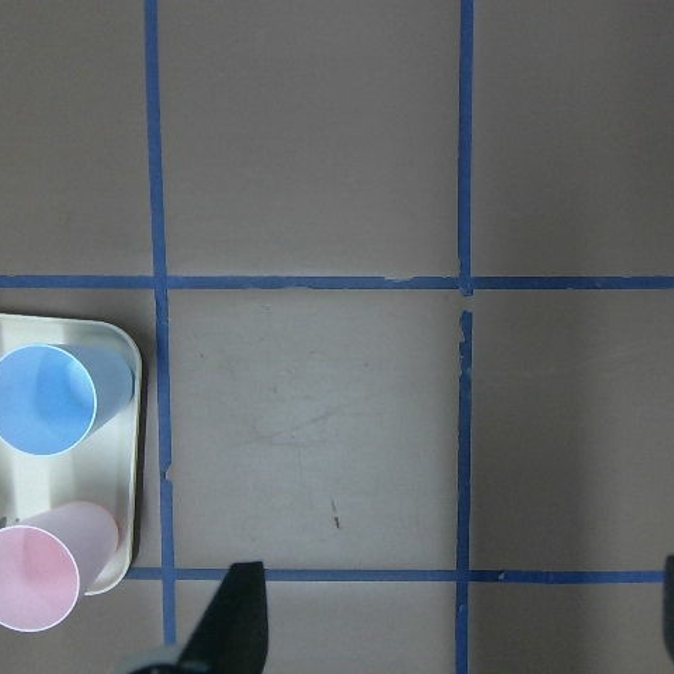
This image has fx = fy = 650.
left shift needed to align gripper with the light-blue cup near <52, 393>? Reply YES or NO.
YES.
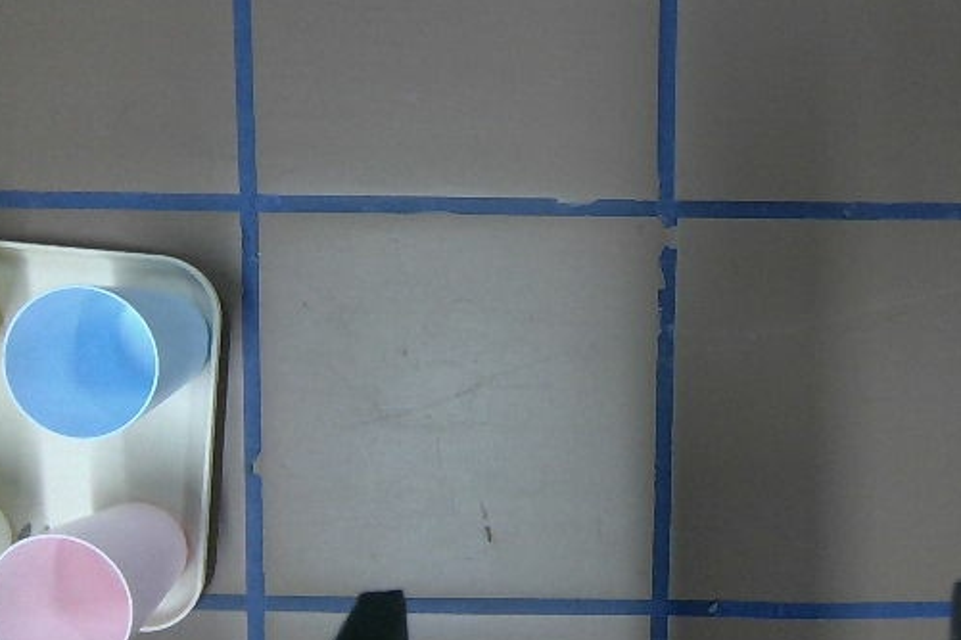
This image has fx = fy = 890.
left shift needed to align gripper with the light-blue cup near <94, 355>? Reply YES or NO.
YES.
